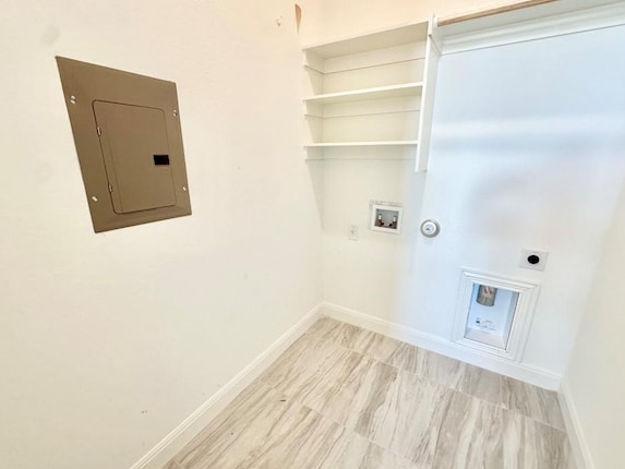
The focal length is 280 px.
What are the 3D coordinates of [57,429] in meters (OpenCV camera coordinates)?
(-0.88, 0.67, 0.96)

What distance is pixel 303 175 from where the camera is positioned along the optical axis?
1970 millimetres

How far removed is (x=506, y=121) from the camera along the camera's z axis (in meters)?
1.51

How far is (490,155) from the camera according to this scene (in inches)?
62.4

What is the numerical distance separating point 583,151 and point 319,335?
1996 millimetres

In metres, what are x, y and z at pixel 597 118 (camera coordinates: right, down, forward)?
(1.36, -0.56, 1.32)

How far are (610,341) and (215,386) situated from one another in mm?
1898

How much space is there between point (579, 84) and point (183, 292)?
213 centimetres

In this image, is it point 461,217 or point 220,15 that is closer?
point 220,15

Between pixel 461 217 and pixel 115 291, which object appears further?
pixel 461 217

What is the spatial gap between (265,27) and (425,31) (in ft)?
2.85

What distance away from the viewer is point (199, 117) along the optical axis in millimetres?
1225

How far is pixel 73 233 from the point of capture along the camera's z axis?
91 cm

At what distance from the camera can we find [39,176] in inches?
32.4

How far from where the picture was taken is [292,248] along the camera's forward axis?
1.99 metres

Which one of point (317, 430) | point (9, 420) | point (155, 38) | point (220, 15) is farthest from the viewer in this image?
point (317, 430)

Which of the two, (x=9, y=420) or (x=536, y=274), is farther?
(x=536, y=274)

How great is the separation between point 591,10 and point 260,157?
1690 millimetres

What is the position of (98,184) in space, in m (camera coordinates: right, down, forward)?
(-0.72, -0.17, 0.94)

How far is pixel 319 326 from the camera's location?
2.38 meters

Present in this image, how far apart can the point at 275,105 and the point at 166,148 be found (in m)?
0.75

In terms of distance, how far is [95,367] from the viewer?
102cm

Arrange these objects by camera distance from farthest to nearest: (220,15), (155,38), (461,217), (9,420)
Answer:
(461,217), (220,15), (155,38), (9,420)
